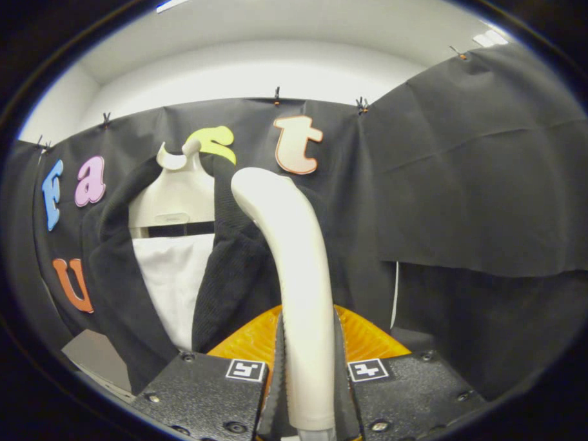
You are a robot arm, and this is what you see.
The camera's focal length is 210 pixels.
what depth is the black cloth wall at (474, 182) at 37.9cm.
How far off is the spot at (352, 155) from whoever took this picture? 78.5cm.
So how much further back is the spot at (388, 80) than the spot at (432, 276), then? 21.8cm.
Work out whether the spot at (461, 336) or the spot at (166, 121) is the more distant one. The spot at (166, 121).
